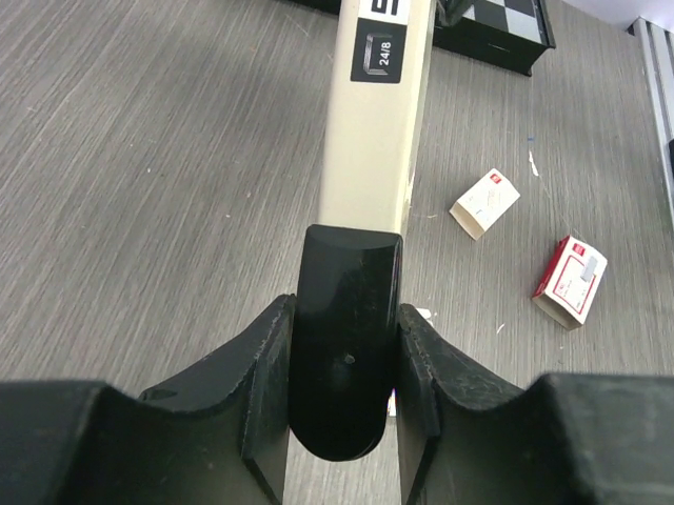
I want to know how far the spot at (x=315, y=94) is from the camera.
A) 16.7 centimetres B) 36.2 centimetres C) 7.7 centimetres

B)

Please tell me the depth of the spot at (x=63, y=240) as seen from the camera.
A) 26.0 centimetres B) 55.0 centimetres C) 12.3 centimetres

A)

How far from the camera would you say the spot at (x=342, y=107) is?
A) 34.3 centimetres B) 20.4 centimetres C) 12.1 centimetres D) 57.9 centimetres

C)

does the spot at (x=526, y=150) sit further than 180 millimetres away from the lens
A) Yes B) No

A)

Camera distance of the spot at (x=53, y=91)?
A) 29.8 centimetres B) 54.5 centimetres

A)

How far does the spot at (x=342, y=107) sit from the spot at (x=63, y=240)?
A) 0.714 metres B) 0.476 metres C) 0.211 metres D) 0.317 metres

C)

